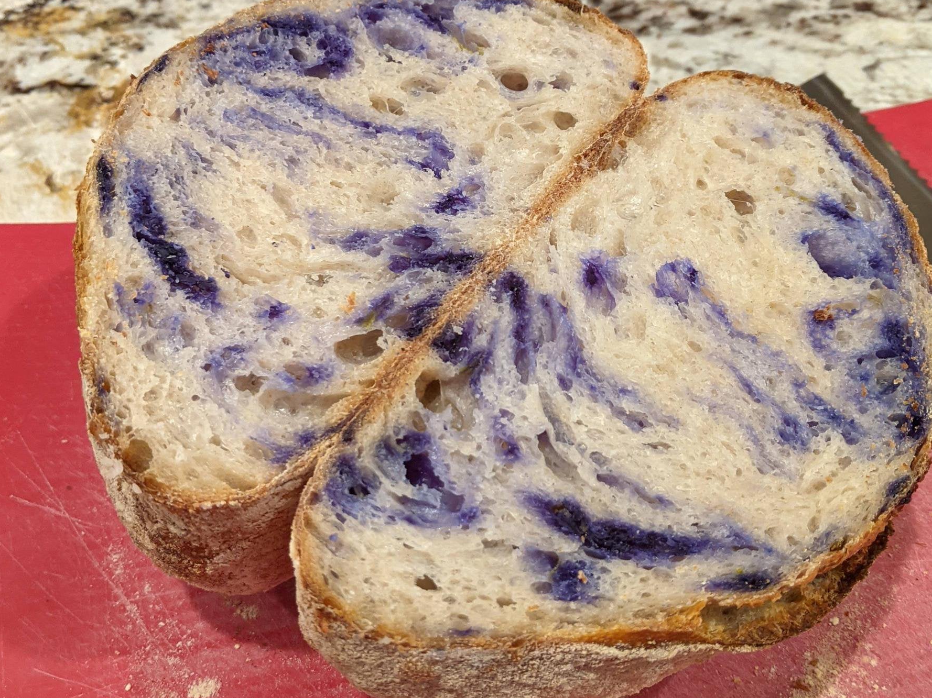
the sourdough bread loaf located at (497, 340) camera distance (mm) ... 371
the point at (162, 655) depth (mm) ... 380
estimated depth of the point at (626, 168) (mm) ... 412
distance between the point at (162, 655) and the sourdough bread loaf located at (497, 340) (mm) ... 113
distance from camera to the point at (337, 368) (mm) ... 368
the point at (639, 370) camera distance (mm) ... 369
